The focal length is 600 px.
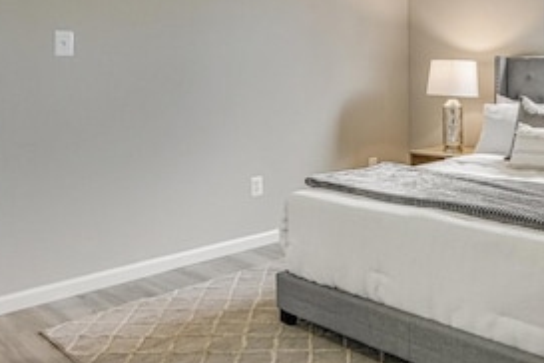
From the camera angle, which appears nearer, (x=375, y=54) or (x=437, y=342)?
(x=437, y=342)

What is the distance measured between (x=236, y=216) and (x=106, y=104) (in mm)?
1165

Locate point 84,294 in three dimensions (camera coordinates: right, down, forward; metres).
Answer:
(-0.98, 0.58, 3.66)

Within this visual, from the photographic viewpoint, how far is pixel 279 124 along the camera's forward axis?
4.37 meters

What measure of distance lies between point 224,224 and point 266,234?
35cm

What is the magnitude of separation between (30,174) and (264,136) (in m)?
1.49

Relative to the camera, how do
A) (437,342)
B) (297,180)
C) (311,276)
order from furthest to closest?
(297,180) → (311,276) → (437,342)

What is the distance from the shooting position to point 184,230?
403 centimetres

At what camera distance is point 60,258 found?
3596 mm

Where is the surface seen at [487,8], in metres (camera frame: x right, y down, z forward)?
(1.71, -1.37, 4.43)

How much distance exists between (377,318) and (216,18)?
2.30 meters

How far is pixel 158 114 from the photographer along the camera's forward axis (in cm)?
380

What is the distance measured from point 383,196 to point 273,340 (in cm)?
82

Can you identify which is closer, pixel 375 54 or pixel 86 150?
pixel 86 150

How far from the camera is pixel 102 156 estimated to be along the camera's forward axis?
3.64 m

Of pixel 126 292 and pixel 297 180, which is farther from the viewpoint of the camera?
pixel 297 180

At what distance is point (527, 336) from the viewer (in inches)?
77.9

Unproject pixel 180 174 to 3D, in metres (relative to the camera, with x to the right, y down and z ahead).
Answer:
(-0.54, -0.07, 3.96)

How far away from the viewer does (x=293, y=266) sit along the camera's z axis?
9.55 ft

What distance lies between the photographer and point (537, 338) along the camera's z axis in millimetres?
1951

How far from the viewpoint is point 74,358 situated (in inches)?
113

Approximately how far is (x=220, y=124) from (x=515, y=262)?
8.11ft

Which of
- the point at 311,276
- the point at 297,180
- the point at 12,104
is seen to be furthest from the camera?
the point at 297,180
